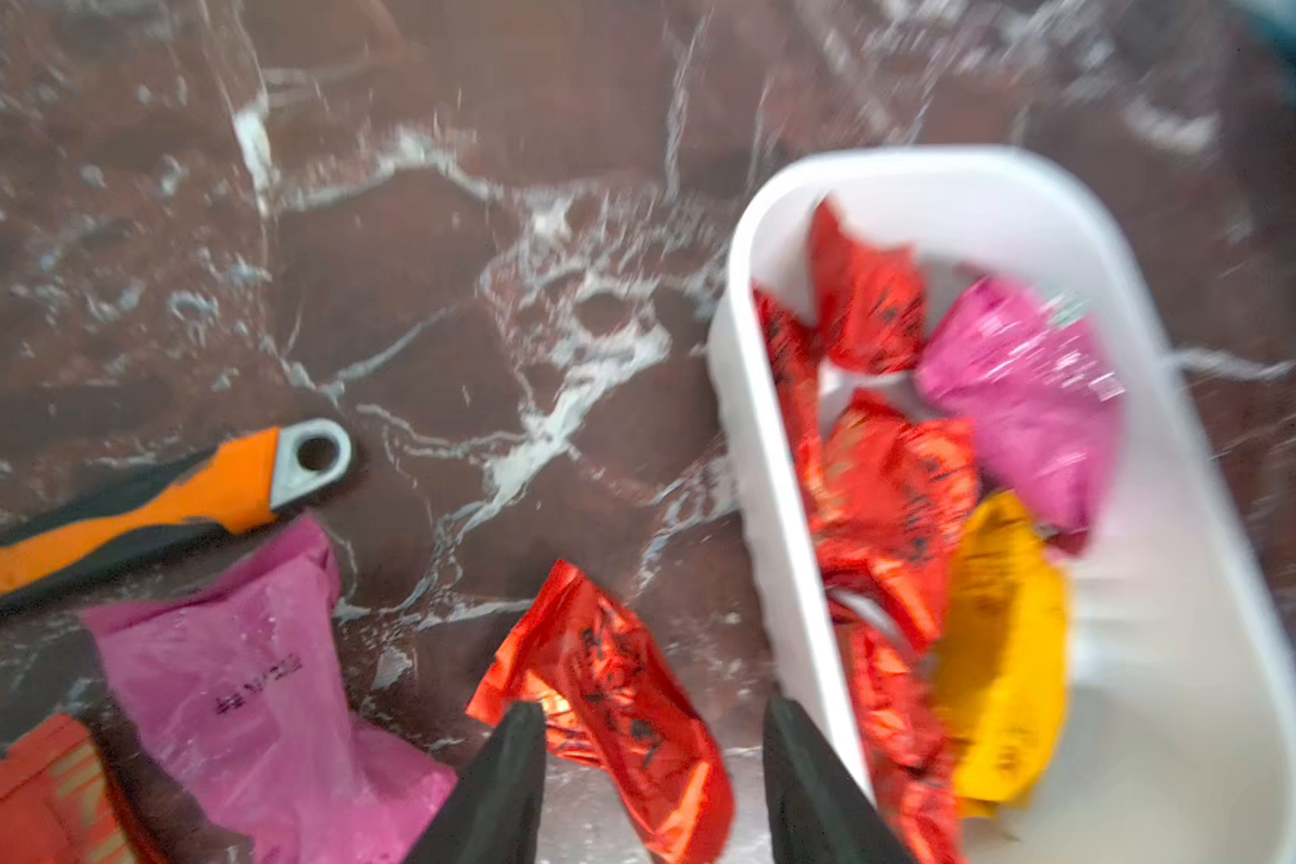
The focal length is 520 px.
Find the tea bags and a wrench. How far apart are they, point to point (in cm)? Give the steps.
Tea bags: pixel (892, 497), depth ~ 19.6 cm
Wrench: pixel (110, 520), depth ~ 16.2 cm
Offset in the image plane ~ 26.0 cm
Depth offset = 19.6 - 16.2 = 3.4 cm
Straight-line distance = sqrt(offset in the image plane**2 + depth offset**2) = sqrt(26.0**2 + 3.4**2) = 26.2 cm
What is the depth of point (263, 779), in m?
0.134
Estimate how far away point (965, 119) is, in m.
0.296
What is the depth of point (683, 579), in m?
0.207
